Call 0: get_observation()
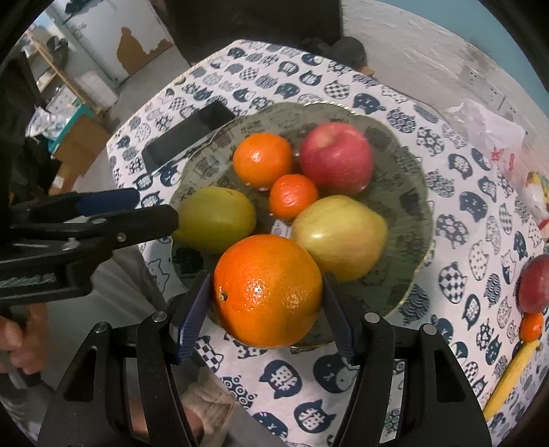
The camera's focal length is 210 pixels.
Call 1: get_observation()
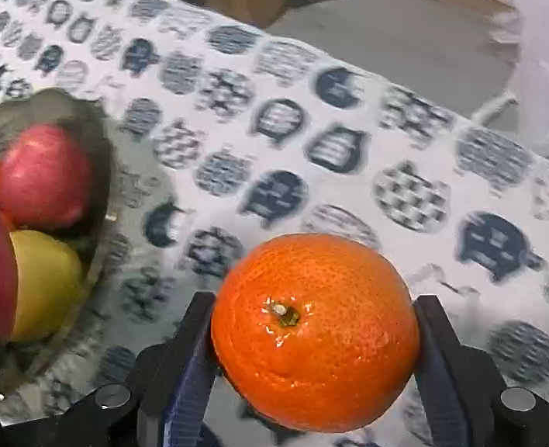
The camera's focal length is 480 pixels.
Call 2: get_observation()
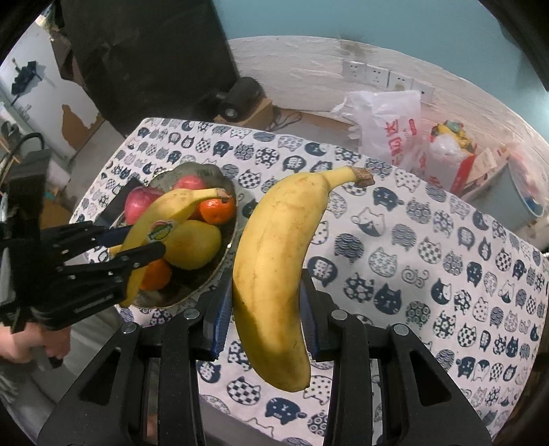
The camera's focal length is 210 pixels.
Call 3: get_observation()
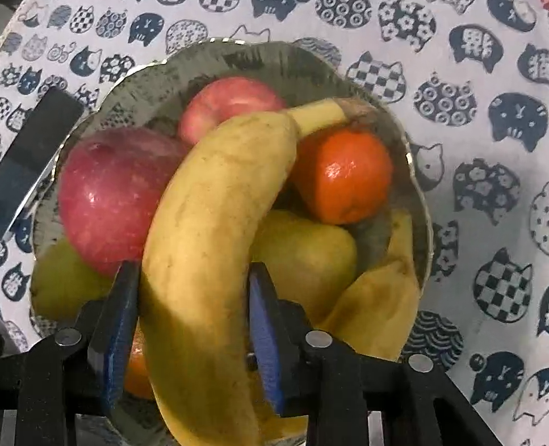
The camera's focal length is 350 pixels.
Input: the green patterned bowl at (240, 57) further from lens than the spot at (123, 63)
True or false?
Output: false
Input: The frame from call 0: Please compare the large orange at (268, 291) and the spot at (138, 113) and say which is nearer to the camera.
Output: the large orange at (268, 291)
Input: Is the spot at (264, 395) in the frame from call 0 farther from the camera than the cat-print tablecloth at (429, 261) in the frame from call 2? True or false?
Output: false
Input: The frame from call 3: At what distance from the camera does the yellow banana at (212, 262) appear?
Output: 4.0 inches
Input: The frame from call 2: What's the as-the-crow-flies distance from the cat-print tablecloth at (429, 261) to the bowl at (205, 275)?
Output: 12.1 inches
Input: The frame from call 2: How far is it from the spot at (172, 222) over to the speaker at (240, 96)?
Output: 31.2 inches
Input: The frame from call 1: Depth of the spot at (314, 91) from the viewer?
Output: 11.5 inches
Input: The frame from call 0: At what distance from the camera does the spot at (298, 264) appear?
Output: 4.0 inches
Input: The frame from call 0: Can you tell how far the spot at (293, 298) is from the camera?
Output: 3.6 inches
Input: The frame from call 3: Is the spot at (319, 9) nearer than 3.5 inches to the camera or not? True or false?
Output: false
